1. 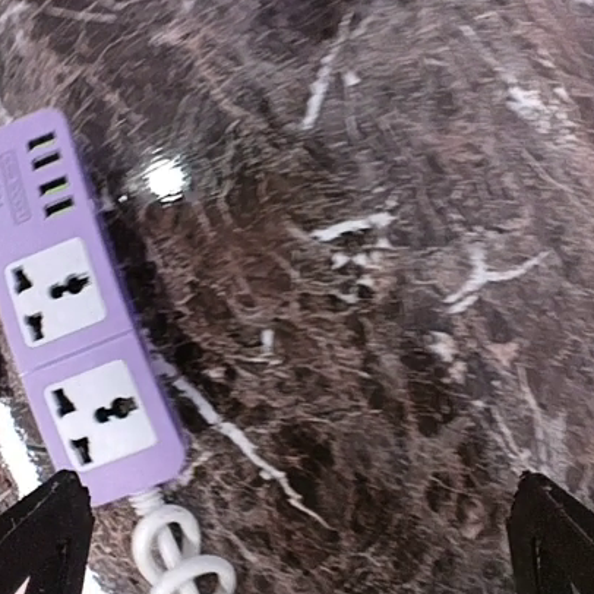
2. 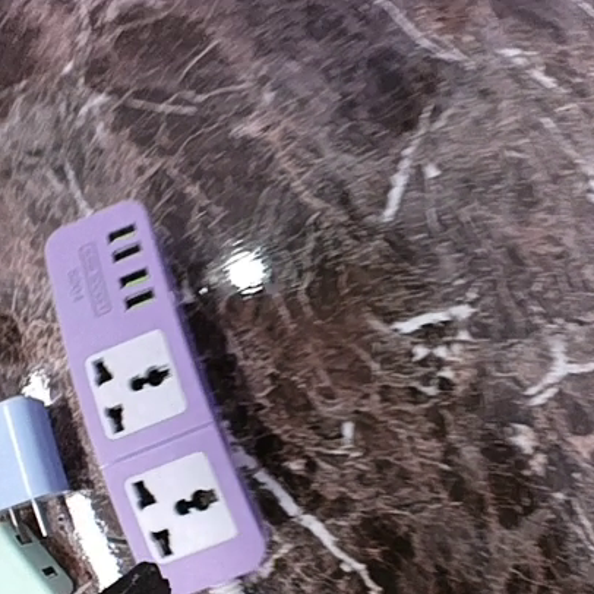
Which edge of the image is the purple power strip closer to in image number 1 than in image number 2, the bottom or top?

top

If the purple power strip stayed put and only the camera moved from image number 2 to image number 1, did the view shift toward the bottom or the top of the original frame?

the bottom

